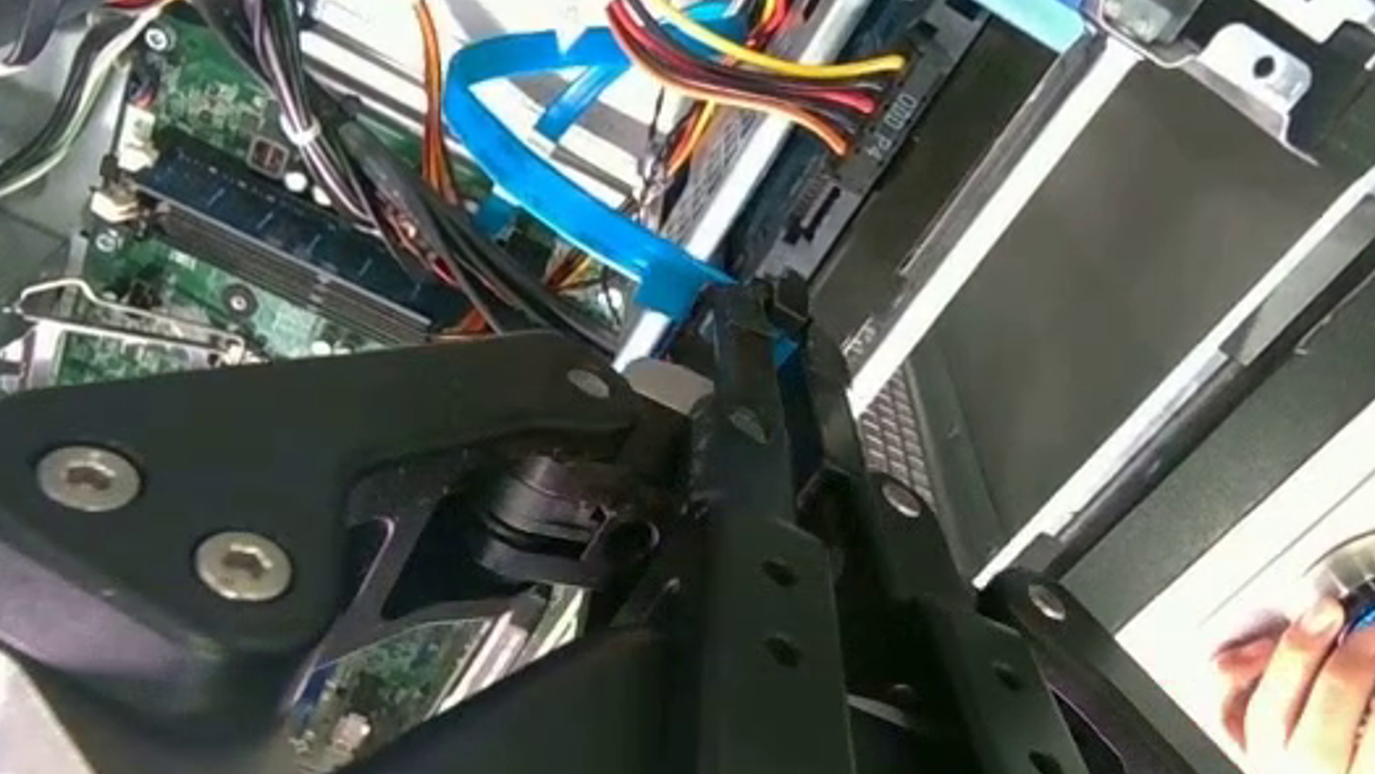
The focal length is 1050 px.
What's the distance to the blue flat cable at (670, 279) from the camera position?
6.5 inches
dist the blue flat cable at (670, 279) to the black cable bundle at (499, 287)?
4.5 inches
